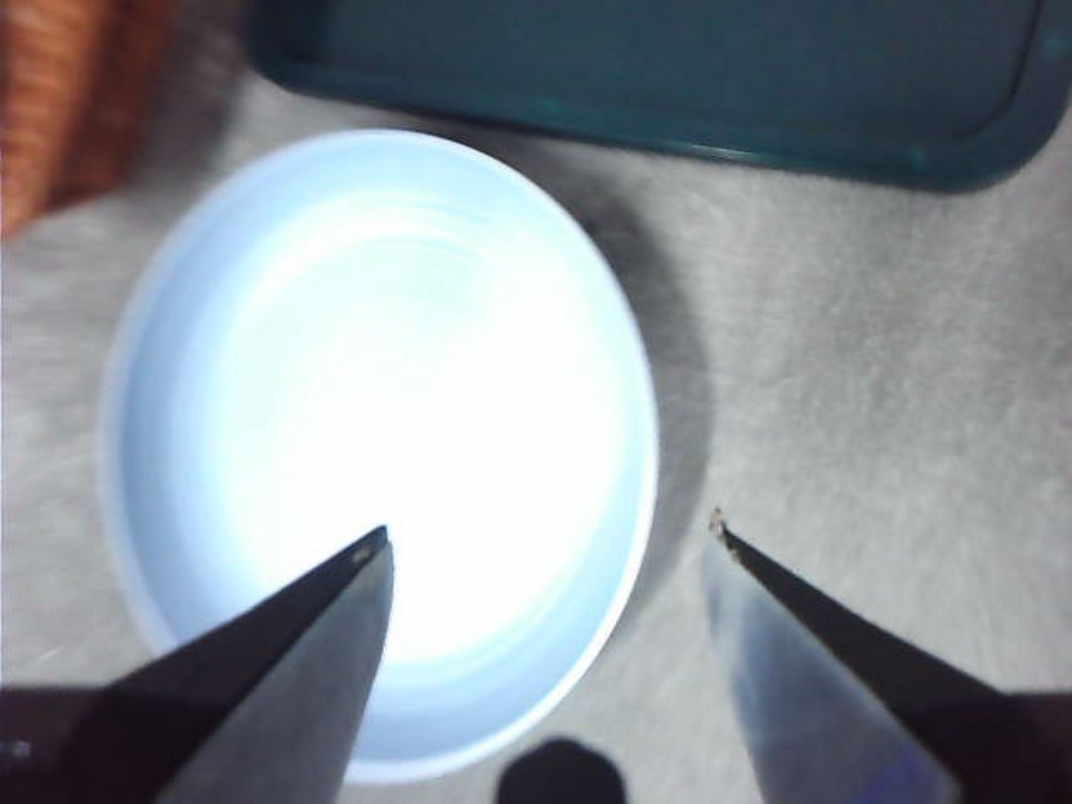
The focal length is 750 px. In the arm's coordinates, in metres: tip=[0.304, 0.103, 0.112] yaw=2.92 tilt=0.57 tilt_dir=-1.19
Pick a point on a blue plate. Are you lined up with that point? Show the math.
Blue plate: at (377, 421)
Spot straight below the gripper: (650, 518)
Offset right in the image ≈ -0.100 m
Offset up in the image ≈ 0.029 m
Image right, in the arm's axes = (cos(yaw), sin(yaw)) = (cos(2.92), sin(2.92)) = (-0.976, 0.220)
Image up, in the arm's axes = (-sin(yaw), cos(yaw)) = (-0.220, -0.976)
Move = offset right · image right + offset up · image up = -0.100 · (-0.976, 0.220) + 0.029 · (-0.220, -0.976) = (0.091, -0.050) m
Goal = tip + move = (0.304, 0.103) + (0.091, -0.050) = (0.395, 0.053) m
Distance to move = √(0.091² + (-0.050)²) = 0.104 m
Lined up (within 0.02 m)? 0.104 ≥ 0.02, so no
